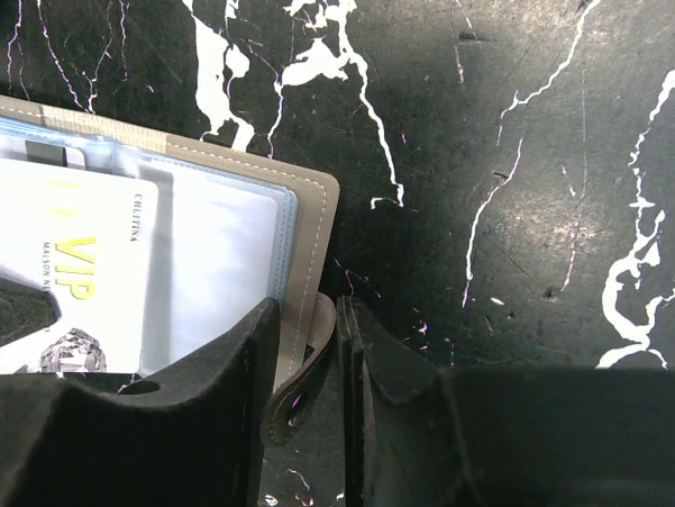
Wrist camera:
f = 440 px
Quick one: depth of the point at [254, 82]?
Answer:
approx. 13.0 cm
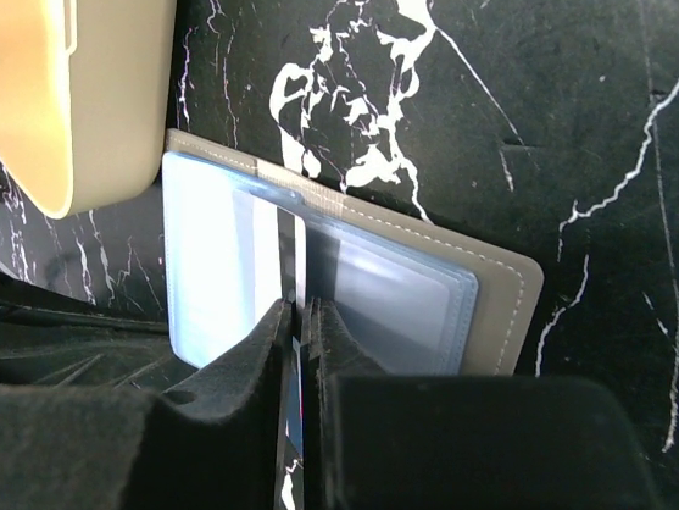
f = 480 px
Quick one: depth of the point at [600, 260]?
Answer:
approx. 10.6 cm
